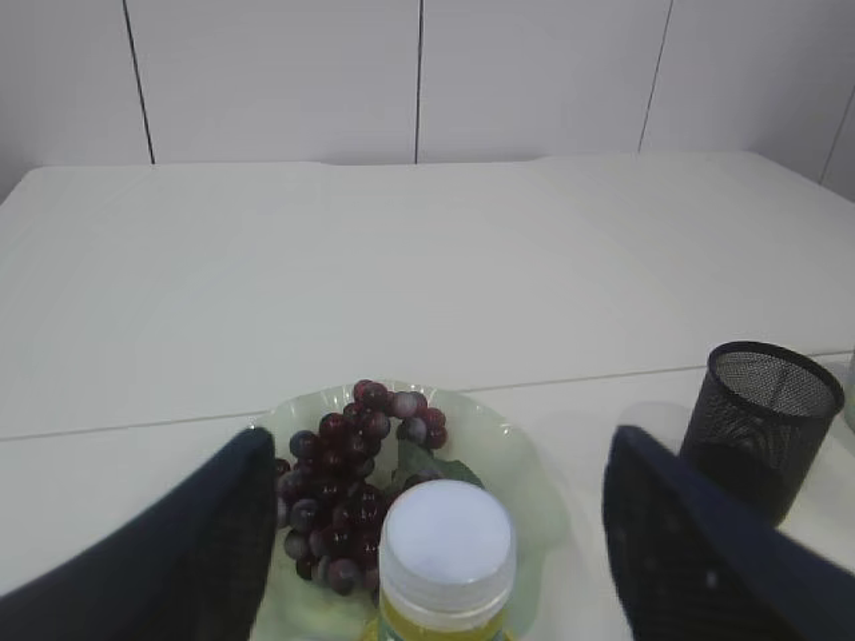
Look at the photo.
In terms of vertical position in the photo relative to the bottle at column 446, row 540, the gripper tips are further up.
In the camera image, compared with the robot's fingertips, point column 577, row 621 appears lower.
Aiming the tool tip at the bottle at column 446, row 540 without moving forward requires 0.00 m right and 0.06 m down.
